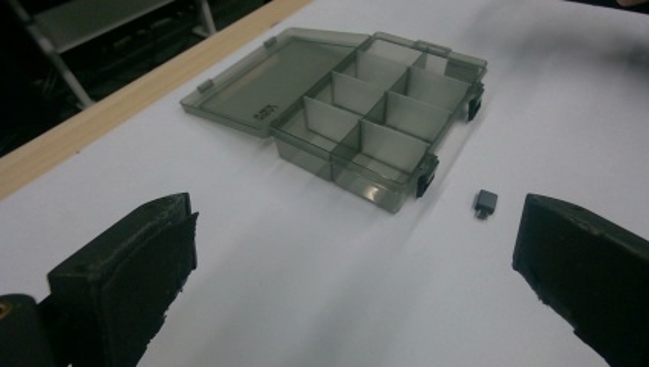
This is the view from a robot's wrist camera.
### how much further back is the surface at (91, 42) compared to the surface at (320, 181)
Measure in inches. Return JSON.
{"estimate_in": 56.6}

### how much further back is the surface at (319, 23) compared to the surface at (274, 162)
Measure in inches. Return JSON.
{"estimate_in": 6.8}

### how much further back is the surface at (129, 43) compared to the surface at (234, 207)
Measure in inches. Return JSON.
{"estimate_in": 62.2}

